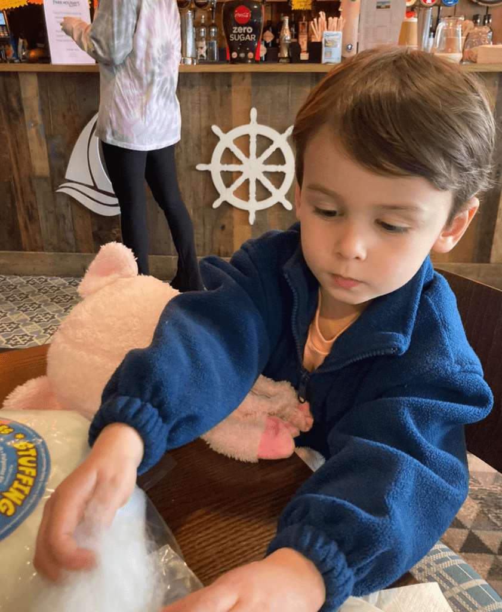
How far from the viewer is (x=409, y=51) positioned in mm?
564

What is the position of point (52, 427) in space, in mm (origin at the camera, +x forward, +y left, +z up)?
(469, 182, -111)

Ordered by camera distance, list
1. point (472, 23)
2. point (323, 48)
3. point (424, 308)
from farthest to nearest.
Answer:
point (472, 23) → point (323, 48) → point (424, 308)

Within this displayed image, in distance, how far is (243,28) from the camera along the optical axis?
234cm

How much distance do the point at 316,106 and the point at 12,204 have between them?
95.4 inches

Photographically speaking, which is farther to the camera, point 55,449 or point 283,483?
point 283,483

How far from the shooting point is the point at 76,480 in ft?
1.36

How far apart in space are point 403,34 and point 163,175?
1.21 meters

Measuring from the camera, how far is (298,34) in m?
2.88

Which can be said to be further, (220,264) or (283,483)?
(220,264)

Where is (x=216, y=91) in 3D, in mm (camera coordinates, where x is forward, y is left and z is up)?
(2322, 154, 974)

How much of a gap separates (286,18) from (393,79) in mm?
2481

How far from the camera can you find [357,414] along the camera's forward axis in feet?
1.85

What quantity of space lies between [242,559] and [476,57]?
241 centimetres

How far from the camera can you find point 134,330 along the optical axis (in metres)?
0.66

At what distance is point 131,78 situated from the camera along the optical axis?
75.7 inches

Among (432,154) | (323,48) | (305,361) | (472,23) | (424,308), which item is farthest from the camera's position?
(472,23)

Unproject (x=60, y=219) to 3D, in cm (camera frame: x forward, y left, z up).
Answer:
(262, 97, 44)

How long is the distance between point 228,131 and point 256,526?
215 cm

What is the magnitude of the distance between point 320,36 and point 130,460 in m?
2.37

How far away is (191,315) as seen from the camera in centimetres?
63

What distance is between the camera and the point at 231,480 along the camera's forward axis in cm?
56

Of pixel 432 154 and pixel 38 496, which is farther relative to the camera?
pixel 432 154
